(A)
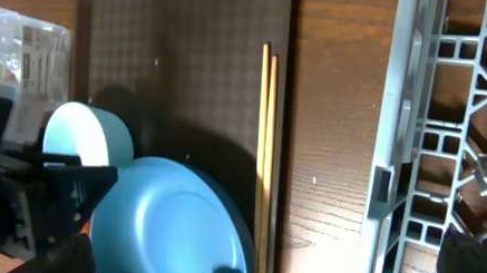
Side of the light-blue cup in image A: left.
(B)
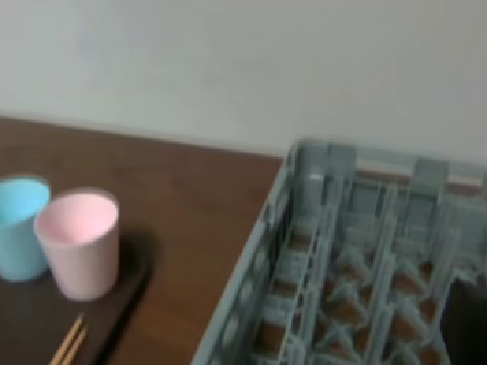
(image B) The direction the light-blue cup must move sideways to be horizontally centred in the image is right.
